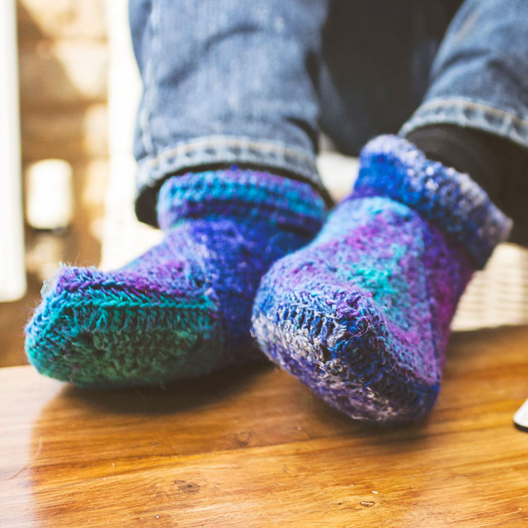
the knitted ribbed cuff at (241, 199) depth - 54.1 cm.
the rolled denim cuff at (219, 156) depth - 54.6 cm.
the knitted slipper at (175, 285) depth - 48.5 cm.
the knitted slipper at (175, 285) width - 10.5 cm.
